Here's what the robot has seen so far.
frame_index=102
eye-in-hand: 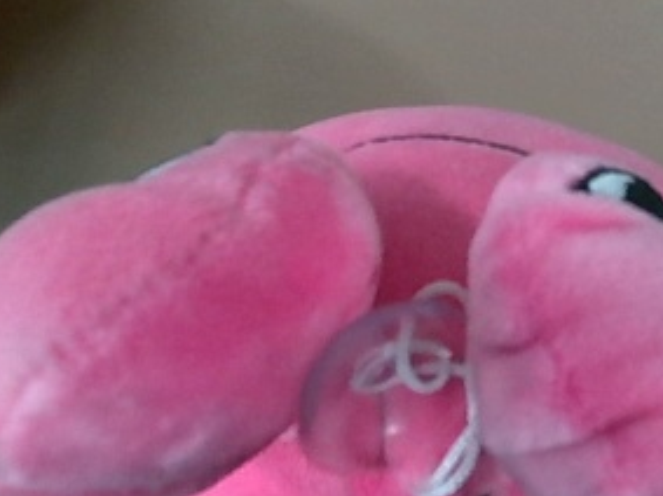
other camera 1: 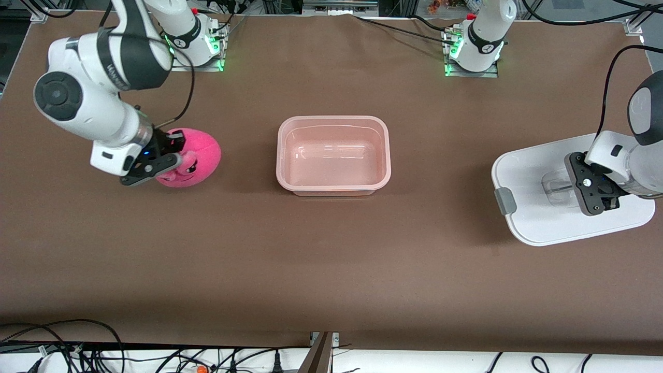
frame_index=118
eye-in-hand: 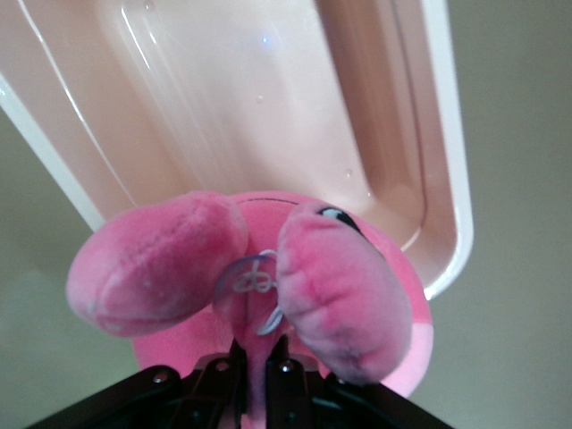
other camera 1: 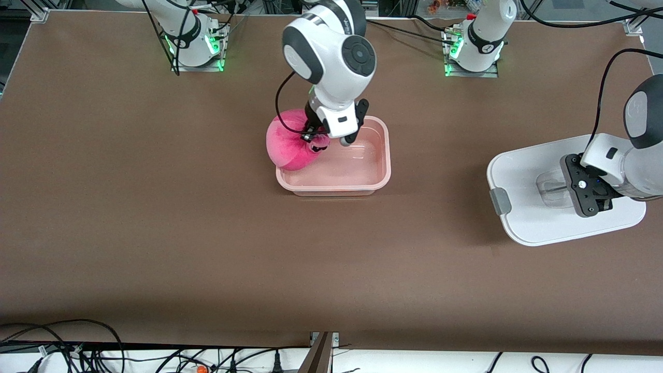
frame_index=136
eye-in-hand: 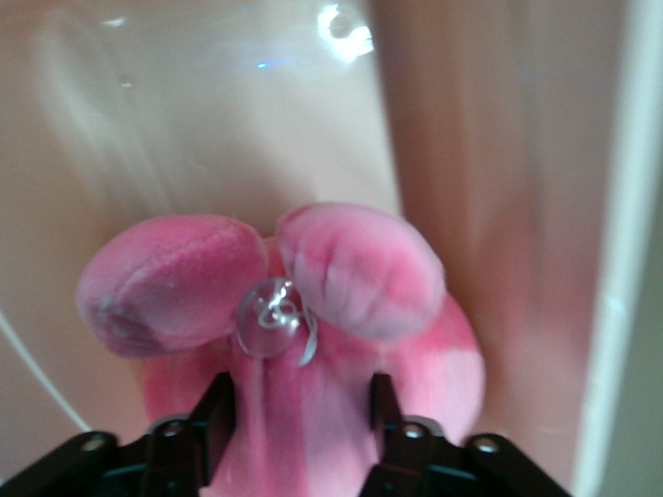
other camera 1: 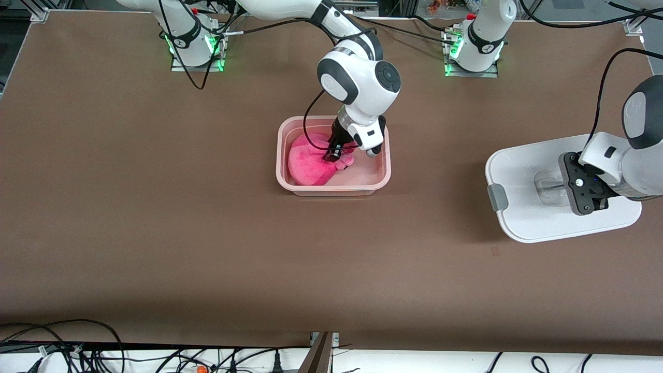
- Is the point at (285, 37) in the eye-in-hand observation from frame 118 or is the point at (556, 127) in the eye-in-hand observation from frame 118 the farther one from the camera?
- the point at (556, 127) in the eye-in-hand observation from frame 118
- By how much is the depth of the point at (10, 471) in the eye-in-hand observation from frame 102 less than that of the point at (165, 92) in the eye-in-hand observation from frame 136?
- 10.5 cm
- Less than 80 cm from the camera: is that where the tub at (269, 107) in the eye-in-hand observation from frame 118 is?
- yes
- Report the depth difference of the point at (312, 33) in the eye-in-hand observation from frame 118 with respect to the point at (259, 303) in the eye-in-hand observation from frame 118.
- 17.4 cm
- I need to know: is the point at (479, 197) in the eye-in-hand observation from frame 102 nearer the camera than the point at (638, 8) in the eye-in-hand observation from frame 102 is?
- yes
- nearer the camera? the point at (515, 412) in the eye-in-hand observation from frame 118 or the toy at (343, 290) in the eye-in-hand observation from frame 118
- the toy at (343, 290) in the eye-in-hand observation from frame 118
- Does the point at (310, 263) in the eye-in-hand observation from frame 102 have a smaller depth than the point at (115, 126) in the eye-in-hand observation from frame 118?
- yes
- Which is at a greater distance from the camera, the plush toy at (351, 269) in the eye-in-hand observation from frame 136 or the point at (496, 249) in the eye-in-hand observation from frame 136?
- the point at (496, 249) in the eye-in-hand observation from frame 136
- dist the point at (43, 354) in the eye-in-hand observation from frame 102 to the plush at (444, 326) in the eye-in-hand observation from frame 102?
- 5.2 cm
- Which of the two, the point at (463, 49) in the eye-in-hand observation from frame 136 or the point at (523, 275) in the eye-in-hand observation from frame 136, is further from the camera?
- the point at (523, 275) in the eye-in-hand observation from frame 136
